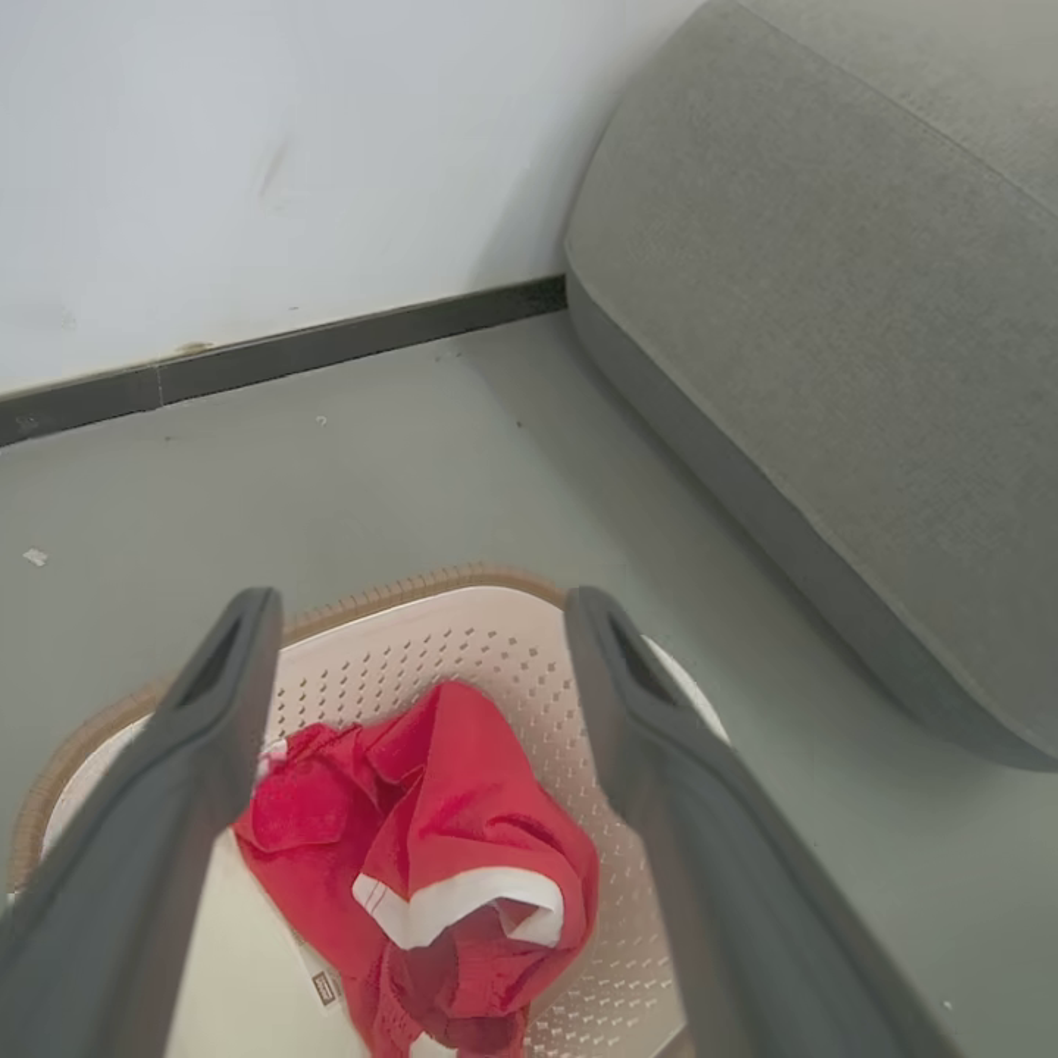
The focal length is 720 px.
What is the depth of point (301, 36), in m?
0.43
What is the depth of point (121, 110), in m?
0.41
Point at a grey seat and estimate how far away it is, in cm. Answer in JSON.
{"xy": [1008, 387], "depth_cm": 37.3}
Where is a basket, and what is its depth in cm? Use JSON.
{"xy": [460, 622], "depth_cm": 38.4}
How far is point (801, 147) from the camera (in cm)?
44.2
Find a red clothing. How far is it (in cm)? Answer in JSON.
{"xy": [420, 861], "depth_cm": 33.1}
